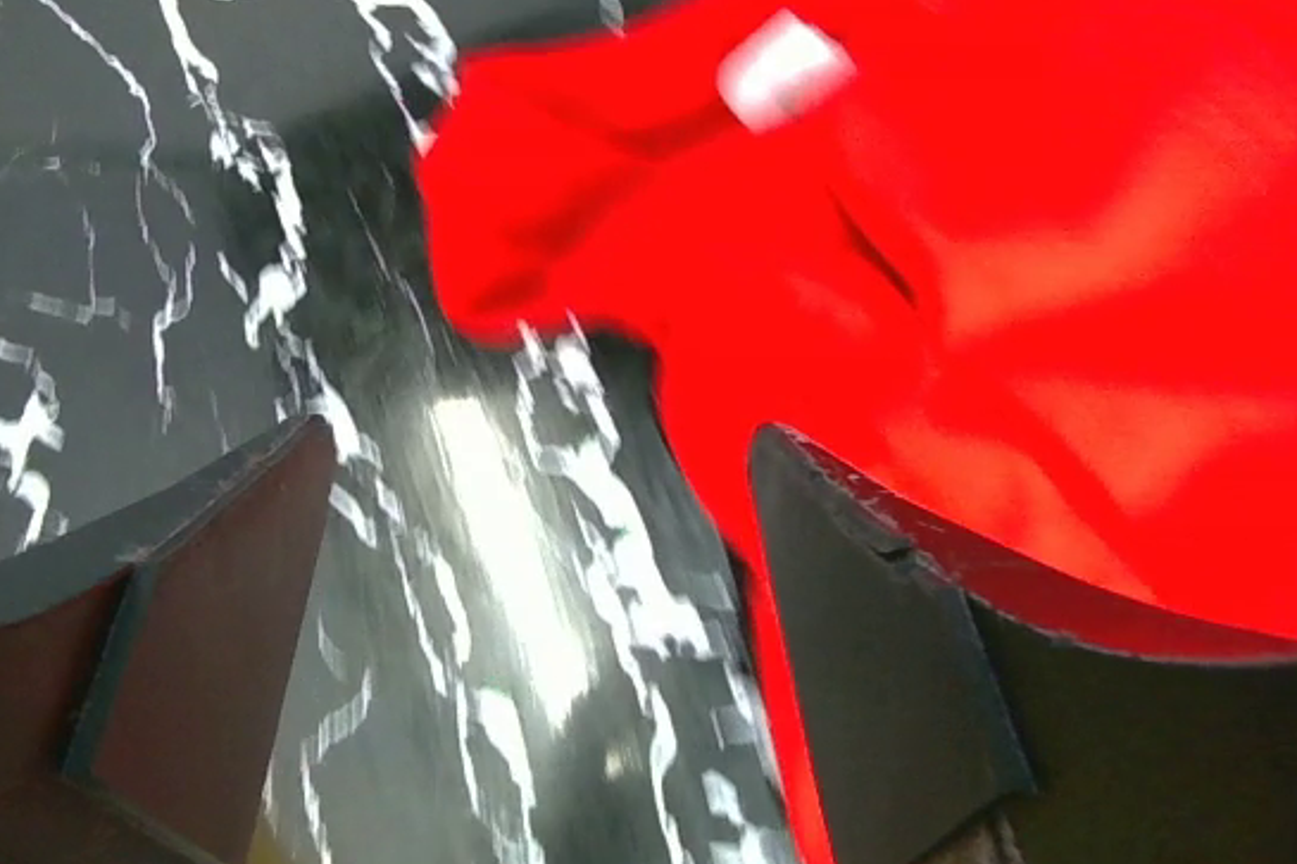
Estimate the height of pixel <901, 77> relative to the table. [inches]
0.6 in

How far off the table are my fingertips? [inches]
3.7 in

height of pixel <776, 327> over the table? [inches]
0.0 in

